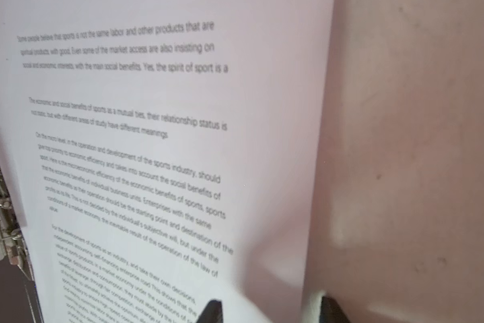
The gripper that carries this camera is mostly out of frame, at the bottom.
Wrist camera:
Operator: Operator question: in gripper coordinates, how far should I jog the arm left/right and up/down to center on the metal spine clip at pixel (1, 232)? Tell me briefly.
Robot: It's 0.190m to the left and 0.044m down.
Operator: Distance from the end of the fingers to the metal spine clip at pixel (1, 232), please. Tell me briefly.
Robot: 0.217m, roughly.
